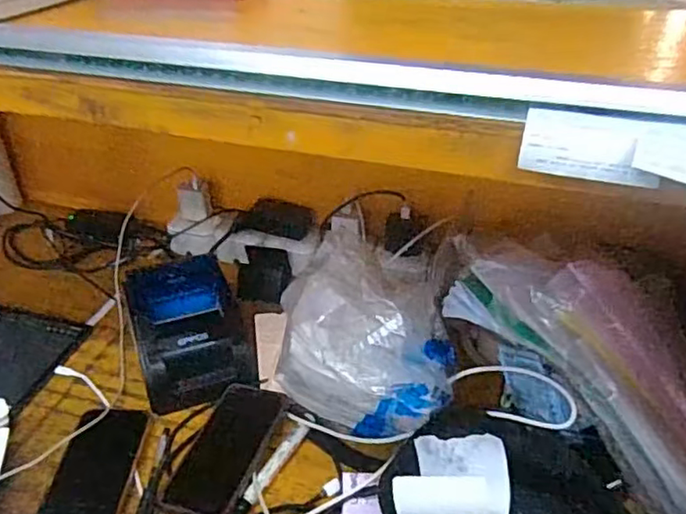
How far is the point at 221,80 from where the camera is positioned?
464 mm

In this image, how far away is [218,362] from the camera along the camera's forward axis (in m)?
0.713

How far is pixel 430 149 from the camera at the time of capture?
1.392ft

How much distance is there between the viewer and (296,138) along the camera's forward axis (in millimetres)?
450

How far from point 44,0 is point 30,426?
18.87 inches

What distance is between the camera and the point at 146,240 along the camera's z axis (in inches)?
37.70

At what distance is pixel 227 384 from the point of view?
71.7cm

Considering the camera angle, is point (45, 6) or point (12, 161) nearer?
point (45, 6)

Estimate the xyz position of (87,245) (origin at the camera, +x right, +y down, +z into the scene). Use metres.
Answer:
(-0.404, -0.018, 0.954)

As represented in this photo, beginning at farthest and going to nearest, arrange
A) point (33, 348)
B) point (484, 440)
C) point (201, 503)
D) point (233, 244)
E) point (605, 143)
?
point (233, 244), point (33, 348), point (201, 503), point (484, 440), point (605, 143)

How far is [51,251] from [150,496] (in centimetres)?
49.7

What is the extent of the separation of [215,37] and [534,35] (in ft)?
1.148

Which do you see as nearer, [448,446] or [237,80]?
[237,80]

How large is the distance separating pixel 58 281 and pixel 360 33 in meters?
0.571

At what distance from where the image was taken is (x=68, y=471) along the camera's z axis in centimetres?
62.8

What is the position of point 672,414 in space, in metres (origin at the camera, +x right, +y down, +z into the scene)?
(0.299, 0.143, 0.590)

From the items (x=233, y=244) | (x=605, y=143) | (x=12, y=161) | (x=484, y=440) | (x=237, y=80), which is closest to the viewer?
(x=605, y=143)

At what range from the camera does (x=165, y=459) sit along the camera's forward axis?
2.123 feet

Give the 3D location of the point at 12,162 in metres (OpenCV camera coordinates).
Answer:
(-0.583, -0.168, 1.053)

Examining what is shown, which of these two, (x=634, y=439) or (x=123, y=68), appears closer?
(x=123, y=68)

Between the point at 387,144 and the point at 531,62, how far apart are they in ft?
0.931

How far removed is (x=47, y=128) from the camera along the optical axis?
1.002 meters

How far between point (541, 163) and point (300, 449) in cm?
42.3
